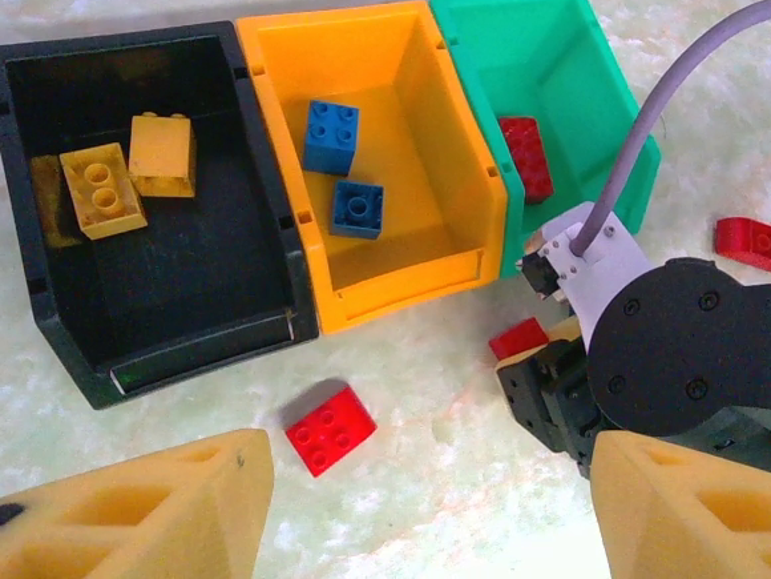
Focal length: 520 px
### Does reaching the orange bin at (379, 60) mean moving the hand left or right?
left

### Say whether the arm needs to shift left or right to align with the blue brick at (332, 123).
left

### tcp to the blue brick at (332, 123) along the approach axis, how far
approximately 26.1 cm

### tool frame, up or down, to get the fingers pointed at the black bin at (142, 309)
down

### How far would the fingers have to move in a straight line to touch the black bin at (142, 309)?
approximately 27.0 cm

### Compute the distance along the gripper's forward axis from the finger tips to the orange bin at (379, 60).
approximately 31.0 cm

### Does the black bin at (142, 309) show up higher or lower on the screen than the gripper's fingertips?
higher

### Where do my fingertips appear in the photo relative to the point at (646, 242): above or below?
below

